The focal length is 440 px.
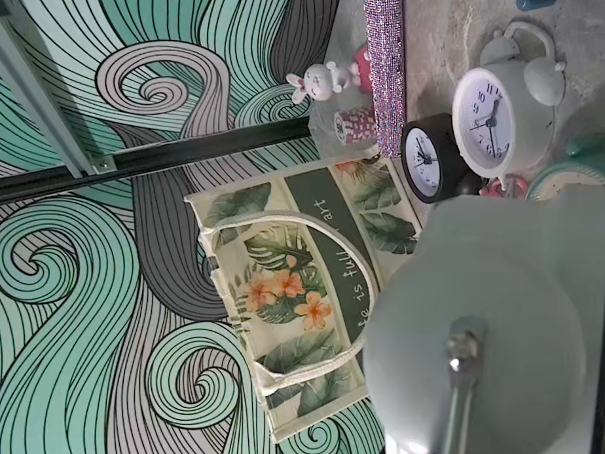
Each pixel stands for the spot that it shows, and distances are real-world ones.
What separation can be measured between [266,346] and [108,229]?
496 millimetres

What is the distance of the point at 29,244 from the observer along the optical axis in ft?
2.891

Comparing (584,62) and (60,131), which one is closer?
(584,62)

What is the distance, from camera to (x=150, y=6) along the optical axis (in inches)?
25.25

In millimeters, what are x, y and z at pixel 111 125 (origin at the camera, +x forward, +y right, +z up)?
(831, -285, 146)

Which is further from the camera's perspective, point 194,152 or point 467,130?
point 194,152

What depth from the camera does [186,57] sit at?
2.400ft

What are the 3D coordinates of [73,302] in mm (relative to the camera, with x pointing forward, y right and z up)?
(862, -359, -122)

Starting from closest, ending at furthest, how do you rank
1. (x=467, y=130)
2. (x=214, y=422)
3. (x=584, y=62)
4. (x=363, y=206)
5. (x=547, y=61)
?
(x=584, y=62), (x=547, y=61), (x=467, y=130), (x=363, y=206), (x=214, y=422)

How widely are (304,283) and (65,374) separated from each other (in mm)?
494

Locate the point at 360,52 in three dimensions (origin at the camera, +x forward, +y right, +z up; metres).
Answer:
(0.610, 0.083, 0.217)

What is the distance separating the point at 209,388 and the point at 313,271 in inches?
15.81

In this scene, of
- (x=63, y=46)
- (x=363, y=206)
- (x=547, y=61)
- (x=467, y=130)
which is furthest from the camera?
(x=63, y=46)

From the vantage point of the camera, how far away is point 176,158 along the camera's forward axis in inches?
36.28

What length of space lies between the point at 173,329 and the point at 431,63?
0.625 metres

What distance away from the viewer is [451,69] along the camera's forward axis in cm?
44.0

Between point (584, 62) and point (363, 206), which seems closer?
point (584, 62)

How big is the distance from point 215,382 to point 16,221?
1.321 feet

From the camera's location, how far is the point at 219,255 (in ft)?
1.782

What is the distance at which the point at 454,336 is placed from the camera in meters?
0.084

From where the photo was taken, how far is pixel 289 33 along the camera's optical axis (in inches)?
29.07

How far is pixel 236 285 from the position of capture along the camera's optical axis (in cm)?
53.0

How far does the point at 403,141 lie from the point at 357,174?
0.110 metres
